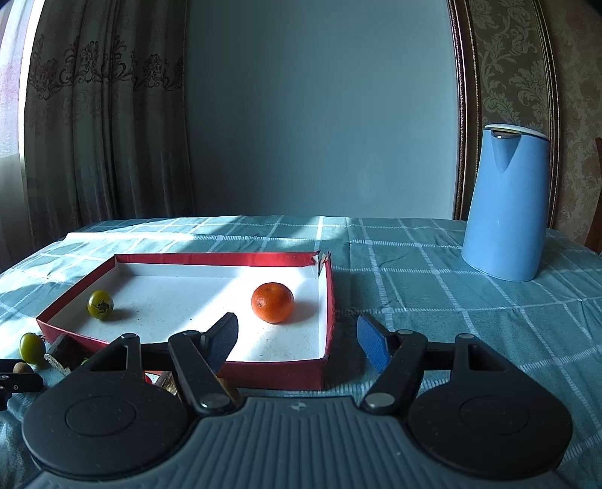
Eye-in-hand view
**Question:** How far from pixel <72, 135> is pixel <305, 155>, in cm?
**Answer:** 93.1

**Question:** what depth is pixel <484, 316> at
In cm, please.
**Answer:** 25.8

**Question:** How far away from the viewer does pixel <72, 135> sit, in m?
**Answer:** 0.699

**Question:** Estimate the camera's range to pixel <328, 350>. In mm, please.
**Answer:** 196

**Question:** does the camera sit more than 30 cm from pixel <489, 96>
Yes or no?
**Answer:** Yes.

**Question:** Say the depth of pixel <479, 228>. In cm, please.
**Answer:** 37.1

